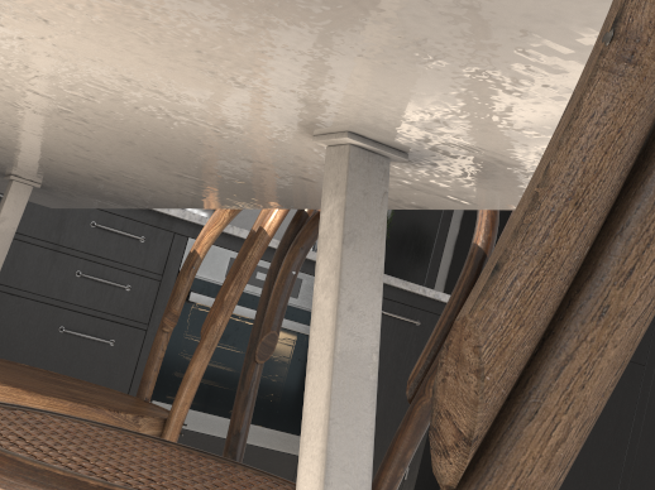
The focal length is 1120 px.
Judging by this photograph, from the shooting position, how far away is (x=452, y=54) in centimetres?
57

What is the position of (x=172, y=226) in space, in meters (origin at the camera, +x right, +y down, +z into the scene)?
(-0.52, -0.06, 3.77)

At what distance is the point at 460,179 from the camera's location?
890 millimetres

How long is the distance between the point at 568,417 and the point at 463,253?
15.4ft

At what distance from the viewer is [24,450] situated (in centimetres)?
96

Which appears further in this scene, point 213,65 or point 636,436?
point 636,436

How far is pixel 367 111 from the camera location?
74 centimetres

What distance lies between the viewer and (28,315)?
356 centimetres

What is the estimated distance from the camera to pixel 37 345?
11.7 feet

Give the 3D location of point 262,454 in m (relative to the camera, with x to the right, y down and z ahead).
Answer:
(-0.23, 0.73, 3.95)

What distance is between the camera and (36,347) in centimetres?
357

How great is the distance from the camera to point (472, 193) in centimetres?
94

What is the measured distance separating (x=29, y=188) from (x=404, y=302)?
2.42m

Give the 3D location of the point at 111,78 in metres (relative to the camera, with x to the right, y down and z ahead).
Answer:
(-0.17, -0.13, 0.86)

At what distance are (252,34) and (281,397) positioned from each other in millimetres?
3411

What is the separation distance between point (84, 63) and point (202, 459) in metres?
0.58

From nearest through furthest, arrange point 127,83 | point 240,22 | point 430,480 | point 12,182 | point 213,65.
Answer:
point 240,22 < point 213,65 < point 127,83 < point 12,182 < point 430,480

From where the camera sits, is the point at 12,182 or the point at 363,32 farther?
the point at 12,182

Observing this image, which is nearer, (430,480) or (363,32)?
(363,32)

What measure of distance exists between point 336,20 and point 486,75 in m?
0.09

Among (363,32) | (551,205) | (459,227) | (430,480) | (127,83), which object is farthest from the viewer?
(459,227)

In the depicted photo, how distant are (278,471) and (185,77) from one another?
3.32 m

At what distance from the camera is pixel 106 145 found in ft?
4.05
